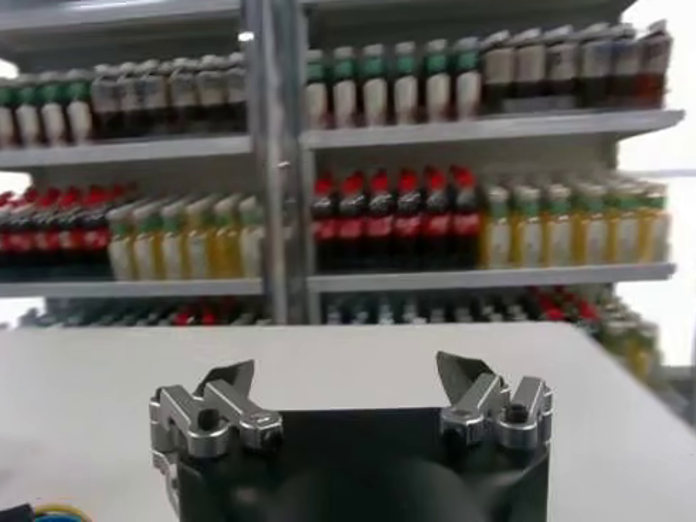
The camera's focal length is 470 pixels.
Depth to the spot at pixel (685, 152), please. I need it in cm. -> About 146.8 centimetres
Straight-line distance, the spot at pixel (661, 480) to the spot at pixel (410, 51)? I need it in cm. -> About 103.6 centimetres
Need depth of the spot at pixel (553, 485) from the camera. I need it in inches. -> About 13.9 inches
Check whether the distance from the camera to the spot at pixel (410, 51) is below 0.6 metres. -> No
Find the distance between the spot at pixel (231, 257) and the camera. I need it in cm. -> About 123.3 centimetres
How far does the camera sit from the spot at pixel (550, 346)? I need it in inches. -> About 22.7 inches
